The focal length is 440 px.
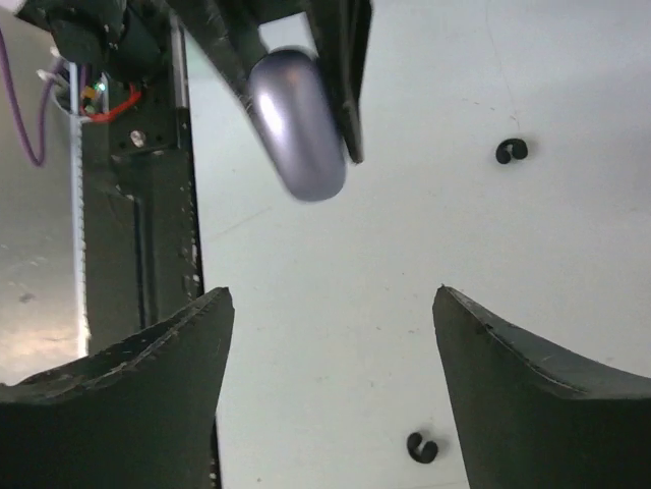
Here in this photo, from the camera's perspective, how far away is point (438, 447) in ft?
1.197

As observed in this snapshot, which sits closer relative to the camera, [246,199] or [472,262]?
[472,262]

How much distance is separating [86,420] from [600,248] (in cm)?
40.4

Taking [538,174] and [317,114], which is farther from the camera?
[538,174]

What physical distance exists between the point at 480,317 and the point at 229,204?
0.346m

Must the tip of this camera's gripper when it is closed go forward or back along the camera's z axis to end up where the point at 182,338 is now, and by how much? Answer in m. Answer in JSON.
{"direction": "back", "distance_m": 0.049}

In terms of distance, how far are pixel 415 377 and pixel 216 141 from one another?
11.53 inches

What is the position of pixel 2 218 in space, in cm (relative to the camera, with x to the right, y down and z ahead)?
(-34.0, -2.7, 46.4)

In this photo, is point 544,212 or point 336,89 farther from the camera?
point 544,212

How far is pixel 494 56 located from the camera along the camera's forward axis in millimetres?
402

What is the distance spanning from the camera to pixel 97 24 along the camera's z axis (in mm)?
347

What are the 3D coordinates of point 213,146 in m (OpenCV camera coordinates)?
(-0.111, -0.097, 0.437)

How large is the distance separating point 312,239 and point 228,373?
0.477 feet

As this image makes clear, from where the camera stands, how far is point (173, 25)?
1.503ft

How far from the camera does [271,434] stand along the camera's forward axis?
0.390m

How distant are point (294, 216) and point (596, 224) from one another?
265 mm

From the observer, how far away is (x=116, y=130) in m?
0.447

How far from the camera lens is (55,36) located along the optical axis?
349 mm

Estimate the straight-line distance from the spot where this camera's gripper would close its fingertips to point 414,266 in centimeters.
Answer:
25.1

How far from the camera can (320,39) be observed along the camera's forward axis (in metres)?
0.165

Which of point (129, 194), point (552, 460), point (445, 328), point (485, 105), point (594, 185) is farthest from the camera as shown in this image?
point (129, 194)

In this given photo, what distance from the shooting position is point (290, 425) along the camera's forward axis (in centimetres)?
38.8

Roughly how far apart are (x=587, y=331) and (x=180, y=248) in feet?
1.218

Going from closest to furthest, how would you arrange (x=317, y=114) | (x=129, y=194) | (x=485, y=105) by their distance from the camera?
1. (x=317, y=114)
2. (x=485, y=105)
3. (x=129, y=194)

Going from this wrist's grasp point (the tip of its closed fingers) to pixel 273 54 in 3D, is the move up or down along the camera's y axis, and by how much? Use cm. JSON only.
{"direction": "up", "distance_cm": 9.0}

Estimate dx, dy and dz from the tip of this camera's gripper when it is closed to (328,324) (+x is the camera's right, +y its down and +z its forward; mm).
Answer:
(0, 54, 245)

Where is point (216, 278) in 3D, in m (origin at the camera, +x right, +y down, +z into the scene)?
(-0.104, 0.033, 0.418)
